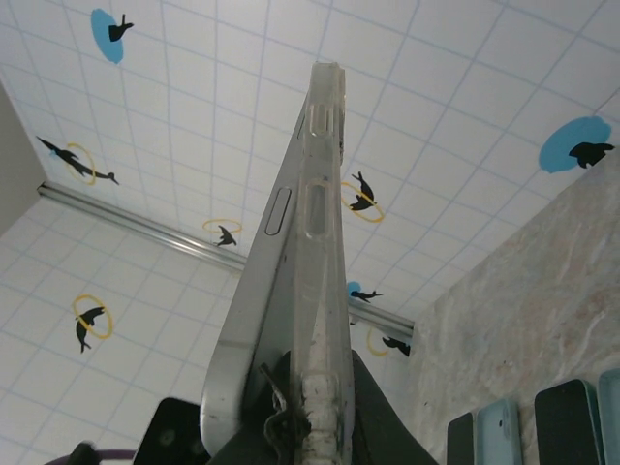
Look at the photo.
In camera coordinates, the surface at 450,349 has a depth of 64.8 centimeters.
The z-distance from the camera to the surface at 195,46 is 52.5 centimeters.
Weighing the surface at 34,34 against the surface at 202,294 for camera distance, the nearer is the surface at 34,34.
